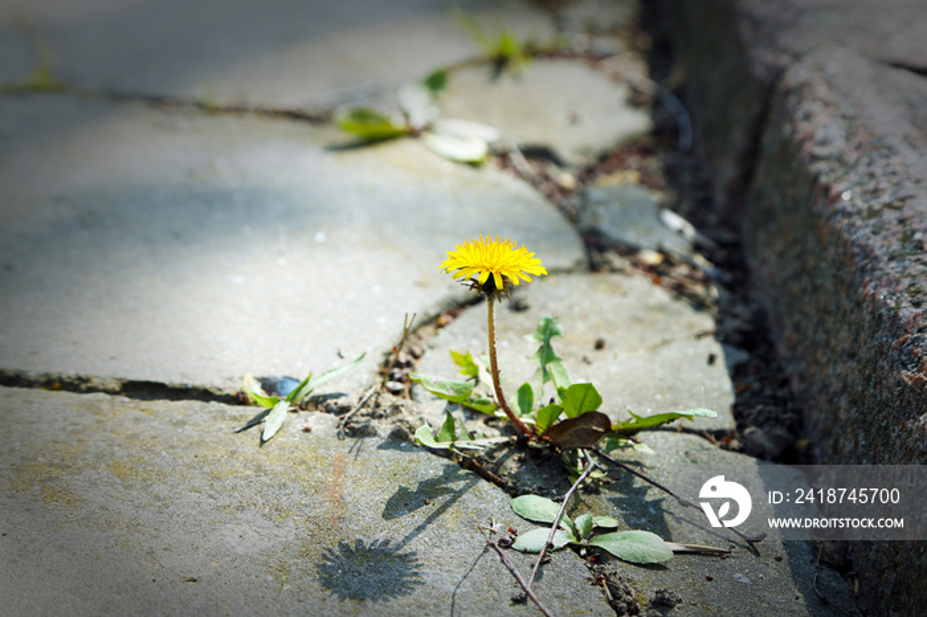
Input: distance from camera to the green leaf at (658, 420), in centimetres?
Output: 35.4 cm
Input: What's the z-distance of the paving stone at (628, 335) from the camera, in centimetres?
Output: 43.0 cm
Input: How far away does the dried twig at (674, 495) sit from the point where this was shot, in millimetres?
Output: 347 mm
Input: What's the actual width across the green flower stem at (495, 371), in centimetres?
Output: 0.3 cm
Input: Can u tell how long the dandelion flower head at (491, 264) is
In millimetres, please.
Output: 35 mm
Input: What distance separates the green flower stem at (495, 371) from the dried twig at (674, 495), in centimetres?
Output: 7.6 cm
